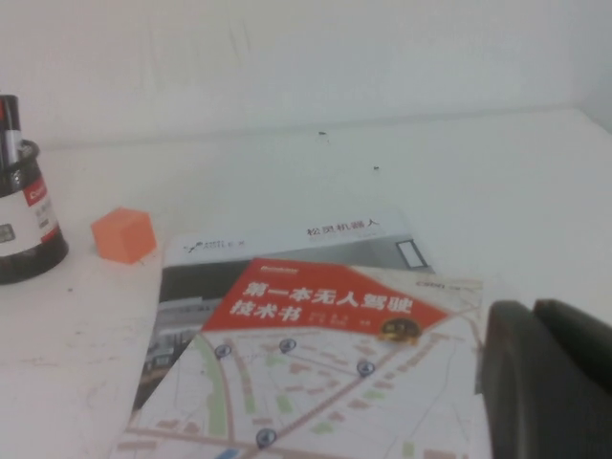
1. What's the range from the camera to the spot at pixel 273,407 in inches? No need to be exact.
12 inches.
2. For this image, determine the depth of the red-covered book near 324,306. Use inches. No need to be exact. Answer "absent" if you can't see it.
15 inches.
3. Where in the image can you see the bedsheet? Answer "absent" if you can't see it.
absent
